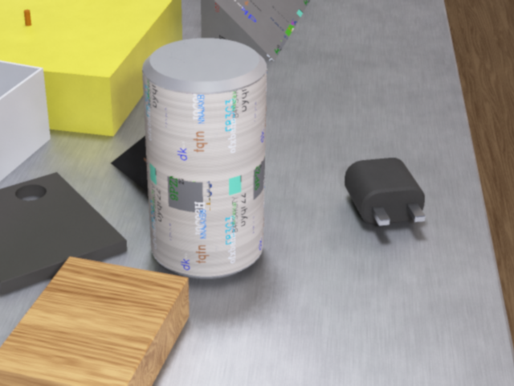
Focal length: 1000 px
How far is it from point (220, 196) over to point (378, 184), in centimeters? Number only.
12.0
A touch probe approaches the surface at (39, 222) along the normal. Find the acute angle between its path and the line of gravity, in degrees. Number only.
0
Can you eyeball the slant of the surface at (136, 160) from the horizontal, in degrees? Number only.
90
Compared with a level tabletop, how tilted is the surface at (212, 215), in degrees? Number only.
90
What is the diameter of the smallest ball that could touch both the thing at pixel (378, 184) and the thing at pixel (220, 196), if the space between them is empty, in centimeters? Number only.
6.4
